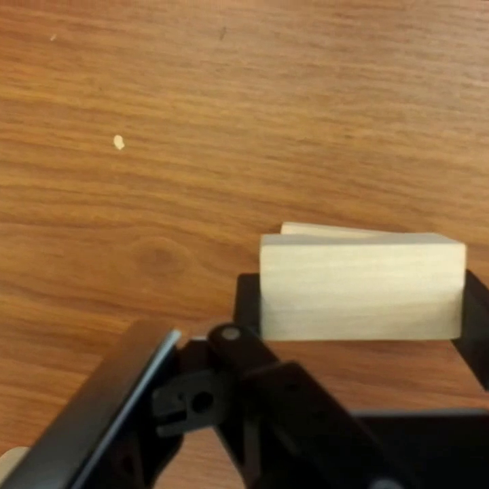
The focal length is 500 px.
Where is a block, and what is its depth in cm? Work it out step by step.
Pixel: (363, 291)
Edge pixels: (259, 281), (464, 281)
Apparent span = 464 - 259 = 205 px
Real span: about 6.1 cm
Depth = focal length * real span / apparent span = 500 * 6.1 / 205 = 14.9 cm
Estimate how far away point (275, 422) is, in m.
0.086
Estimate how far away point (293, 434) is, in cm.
8.2
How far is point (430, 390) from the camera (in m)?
0.205
